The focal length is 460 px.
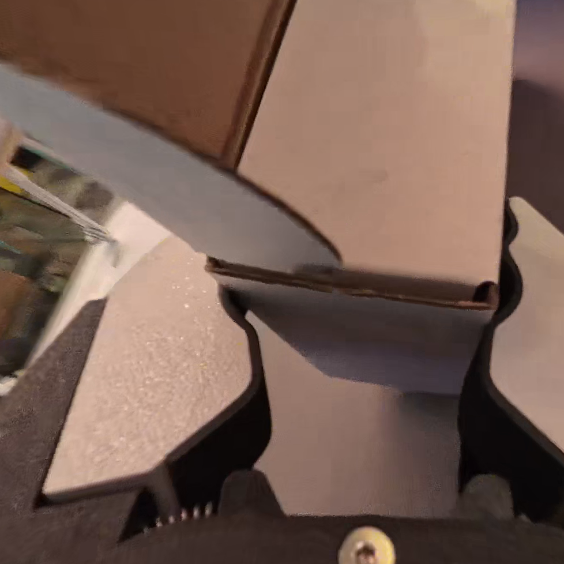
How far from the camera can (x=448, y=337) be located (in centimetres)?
8.6

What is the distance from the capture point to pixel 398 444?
17.4 cm

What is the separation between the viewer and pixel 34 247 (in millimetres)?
3647

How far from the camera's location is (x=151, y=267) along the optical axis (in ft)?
0.341

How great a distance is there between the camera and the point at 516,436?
0.064m

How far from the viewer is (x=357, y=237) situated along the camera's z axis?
0.075 m

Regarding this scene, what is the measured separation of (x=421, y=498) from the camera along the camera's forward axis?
0.160 metres

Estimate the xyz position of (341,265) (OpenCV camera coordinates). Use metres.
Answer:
(0.011, -0.003, 0.075)

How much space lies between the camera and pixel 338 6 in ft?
0.311

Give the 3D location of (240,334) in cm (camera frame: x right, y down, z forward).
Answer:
(-0.6, 0.8, 8.5)

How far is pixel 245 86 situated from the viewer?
9.2 centimetres

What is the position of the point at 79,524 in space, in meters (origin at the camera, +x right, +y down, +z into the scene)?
(-0.022, 0.028, 0.065)
